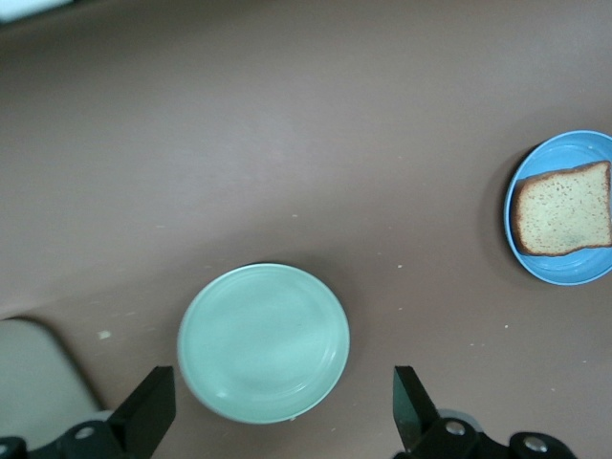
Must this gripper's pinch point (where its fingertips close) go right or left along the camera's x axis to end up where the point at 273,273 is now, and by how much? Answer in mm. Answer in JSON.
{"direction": "left", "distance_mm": 32}

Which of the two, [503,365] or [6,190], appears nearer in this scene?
[6,190]

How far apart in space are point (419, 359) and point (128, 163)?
43.4 cm

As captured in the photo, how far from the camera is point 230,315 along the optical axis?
0.441m

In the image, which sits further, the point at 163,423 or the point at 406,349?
the point at 406,349

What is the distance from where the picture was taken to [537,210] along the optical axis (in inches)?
18.21

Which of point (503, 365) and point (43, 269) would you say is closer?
point (43, 269)

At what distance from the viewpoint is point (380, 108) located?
0.443m

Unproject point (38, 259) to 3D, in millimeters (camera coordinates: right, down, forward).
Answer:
(-303, 29, 412)

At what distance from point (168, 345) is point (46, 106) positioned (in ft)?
0.978

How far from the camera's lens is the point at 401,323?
0.482 metres

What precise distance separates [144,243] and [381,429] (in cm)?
39.0

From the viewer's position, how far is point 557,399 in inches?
20.86

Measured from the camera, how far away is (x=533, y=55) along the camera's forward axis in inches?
18.15

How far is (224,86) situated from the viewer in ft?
1.363

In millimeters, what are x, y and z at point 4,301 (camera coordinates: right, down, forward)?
(-342, 77, 412)

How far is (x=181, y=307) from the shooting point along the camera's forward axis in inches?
17.35

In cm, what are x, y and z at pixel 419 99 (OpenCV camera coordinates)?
(13.4, -16.2, 44.8)

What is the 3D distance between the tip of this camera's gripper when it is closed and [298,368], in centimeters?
31.5

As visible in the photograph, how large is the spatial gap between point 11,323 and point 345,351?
368 mm

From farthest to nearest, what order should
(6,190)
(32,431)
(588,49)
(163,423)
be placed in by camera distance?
(588,49) > (6,190) > (32,431) > (163,423)

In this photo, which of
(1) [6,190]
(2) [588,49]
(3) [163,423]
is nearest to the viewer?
(3) [163,423]

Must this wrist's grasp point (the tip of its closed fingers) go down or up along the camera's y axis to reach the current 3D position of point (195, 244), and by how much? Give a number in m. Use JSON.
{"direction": "up", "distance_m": 0.050}

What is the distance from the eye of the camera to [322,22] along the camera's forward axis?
42.1 centimetres

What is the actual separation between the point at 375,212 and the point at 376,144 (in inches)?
3.24

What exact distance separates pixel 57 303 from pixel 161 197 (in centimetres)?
17.0

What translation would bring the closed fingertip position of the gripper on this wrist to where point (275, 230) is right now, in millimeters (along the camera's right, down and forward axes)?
(-29, -65, 280)
